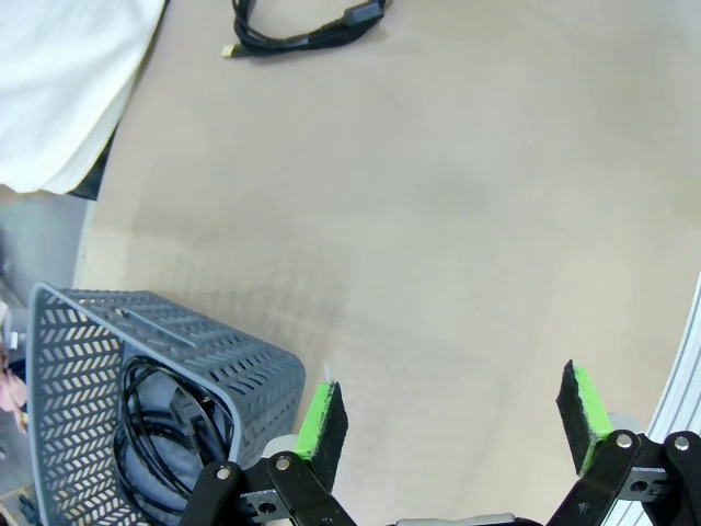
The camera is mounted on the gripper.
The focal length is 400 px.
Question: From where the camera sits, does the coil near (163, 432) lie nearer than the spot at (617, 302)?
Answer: No

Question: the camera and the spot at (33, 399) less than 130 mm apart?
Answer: No

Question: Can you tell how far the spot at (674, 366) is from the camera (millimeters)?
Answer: About 246 mm

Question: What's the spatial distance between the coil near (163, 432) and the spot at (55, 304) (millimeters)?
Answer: About 166 mm

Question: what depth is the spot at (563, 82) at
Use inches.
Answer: About 10.6 in

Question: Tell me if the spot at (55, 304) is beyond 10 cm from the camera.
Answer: Yes

